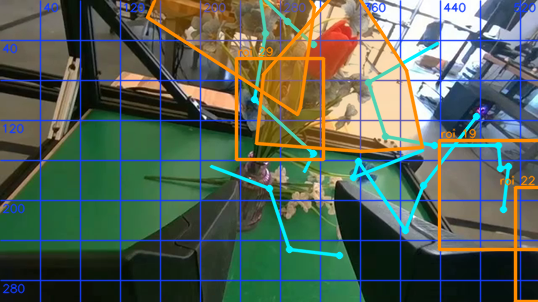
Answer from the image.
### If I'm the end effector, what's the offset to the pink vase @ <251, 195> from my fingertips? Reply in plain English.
Seen from the gripper's frame, the fingertips reach the pink vase @ <251, 195> by moving 1.3 inches to the left, 5.4 inches down and 9.3 inches forward.

